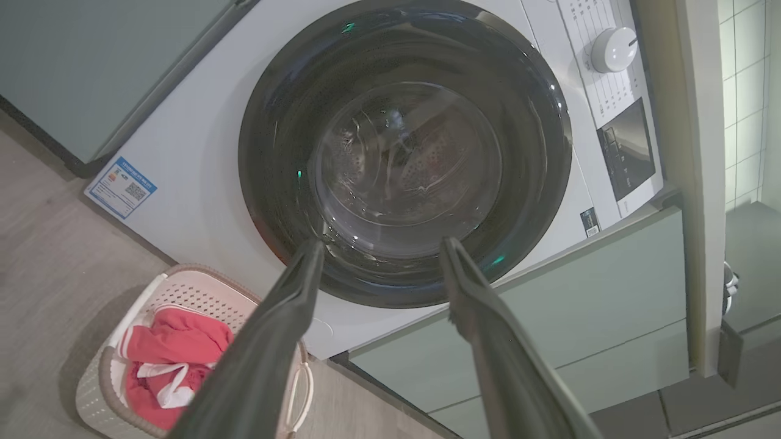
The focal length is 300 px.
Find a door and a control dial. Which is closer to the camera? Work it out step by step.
Door: pixel (403, 153), depth ≈ 48.4 cm
Control dial: pixel (612, 49), depth ≈ 38.7 cm
Depths: 38.7 < 48.4
Answer: control dial
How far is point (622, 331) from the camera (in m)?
0.739
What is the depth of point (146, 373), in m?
0.413
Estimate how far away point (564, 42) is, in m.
0.393
